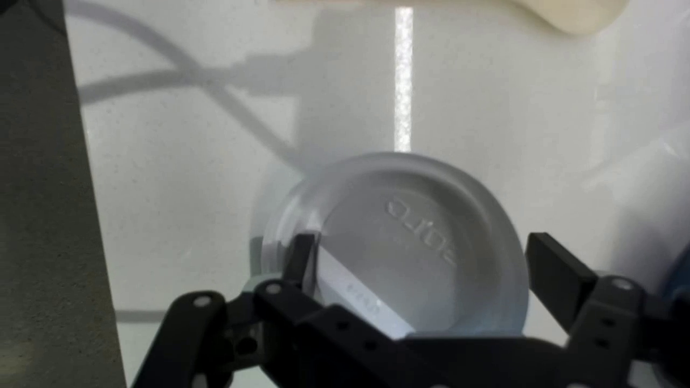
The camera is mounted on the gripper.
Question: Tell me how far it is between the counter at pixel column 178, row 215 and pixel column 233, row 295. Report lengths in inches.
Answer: 1.5 in

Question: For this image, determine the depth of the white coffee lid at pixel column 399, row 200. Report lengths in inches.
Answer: 6.5 in

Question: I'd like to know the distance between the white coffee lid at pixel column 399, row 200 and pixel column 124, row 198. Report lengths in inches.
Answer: 4.1 in

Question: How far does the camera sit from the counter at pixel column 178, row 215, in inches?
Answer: 5.8 in

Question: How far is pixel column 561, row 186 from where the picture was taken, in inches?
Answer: 7.5 in

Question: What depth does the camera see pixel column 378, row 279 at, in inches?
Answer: 6.8 in

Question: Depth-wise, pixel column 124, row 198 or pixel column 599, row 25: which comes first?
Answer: Pixel column 124, row 198

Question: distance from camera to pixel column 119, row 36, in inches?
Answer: 5.2 in

